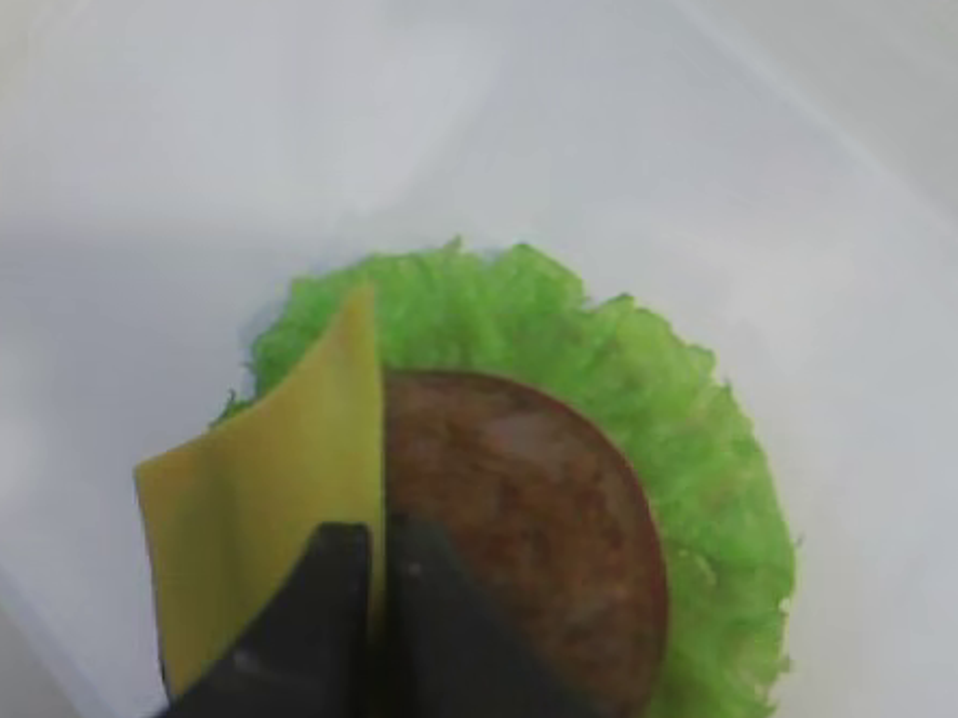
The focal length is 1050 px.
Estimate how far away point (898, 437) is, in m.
0.200
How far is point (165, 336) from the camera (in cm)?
24.5
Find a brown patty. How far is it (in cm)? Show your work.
Location: (539, 504)
Opposite edges: (393, 372), (664, 636)
Span in the image = sqrt((664 - 393)^2 + (636 - 372)^2) = 378 px
Actual span ≈ 6.5 cm
Depth = focal length * actual span / span in the image = 1050 * 6.5 / 378 = 18.1 cm
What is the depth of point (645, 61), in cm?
21.7
